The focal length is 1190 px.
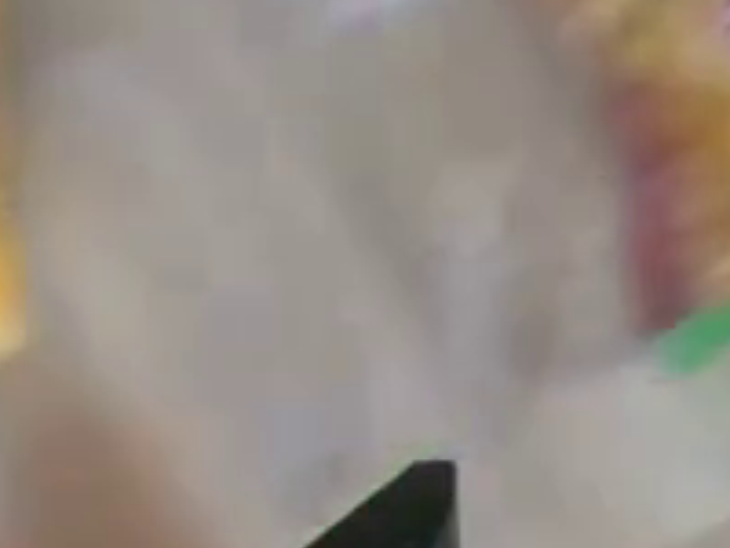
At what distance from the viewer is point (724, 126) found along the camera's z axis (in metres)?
0.21

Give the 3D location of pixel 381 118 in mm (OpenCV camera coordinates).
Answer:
(4, -35, 270)

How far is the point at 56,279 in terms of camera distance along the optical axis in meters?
0.29

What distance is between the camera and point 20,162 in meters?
0.28

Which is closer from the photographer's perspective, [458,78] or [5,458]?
[458,78]

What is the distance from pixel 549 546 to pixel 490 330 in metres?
0.06

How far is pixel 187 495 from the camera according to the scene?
30.1cm

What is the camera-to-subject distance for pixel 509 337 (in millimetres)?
279

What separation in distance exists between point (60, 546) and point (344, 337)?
9.4cm

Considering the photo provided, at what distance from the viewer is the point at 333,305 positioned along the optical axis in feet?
0.93

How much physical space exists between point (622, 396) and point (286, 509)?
89 mm

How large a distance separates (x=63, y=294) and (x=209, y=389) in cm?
4.1

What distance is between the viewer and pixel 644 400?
0.28 metres

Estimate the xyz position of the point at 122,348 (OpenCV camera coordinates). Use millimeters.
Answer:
(-57, 18, 293)

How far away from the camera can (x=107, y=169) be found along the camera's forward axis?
282mm

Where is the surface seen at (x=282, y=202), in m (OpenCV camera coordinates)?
(-0.018, -0.016, 0.278)

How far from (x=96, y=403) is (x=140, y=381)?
0.042ft

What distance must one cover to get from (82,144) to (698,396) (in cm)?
15.6

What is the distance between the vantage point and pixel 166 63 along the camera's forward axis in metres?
0.27
